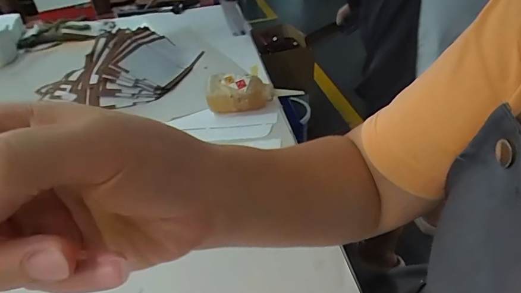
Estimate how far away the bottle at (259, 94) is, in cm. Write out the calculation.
Endpoints: (206, 94), (304, 93)
Actual size ≈ 16.7 cm
Apparent size = √((304 − 206)² + (94 − 93)²) = 98 px
Focal length ≈ 380 px
Depth = focal length × actual size / apparent size = 380 × 16.7 / 98 = 64.8 cm
